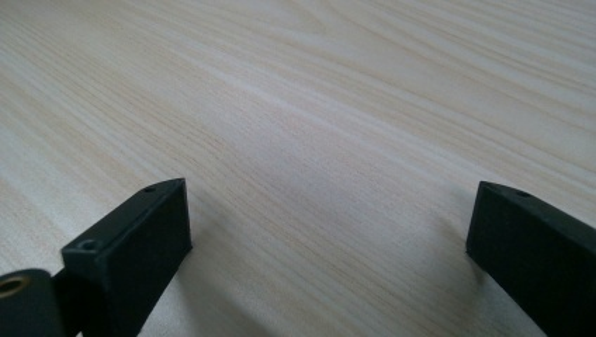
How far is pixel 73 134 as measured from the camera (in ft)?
0.394

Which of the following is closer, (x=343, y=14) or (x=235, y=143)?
(x=235, y=143)

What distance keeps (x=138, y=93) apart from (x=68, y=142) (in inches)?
1.29

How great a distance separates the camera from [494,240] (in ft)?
0.245

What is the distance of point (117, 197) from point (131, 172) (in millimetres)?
10

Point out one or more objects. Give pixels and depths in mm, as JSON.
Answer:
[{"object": "table", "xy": [316, 84], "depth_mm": 131}]

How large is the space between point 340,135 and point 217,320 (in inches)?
3.01

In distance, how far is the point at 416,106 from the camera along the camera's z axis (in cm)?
12.6

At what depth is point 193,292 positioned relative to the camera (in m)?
0.092

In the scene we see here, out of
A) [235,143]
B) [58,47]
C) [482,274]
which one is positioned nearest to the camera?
[482,274]

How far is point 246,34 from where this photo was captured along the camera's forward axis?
5.76 inches

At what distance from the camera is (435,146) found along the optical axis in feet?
0.382

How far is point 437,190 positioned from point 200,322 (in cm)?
8.9

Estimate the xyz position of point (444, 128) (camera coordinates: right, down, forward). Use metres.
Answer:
(0.058, -0.016, 0.120)

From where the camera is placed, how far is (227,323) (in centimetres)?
8.8

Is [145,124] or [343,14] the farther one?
[343,14]

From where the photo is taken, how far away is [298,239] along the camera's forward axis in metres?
0.100

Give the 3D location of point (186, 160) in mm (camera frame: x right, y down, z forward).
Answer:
(-42, -3, 114)
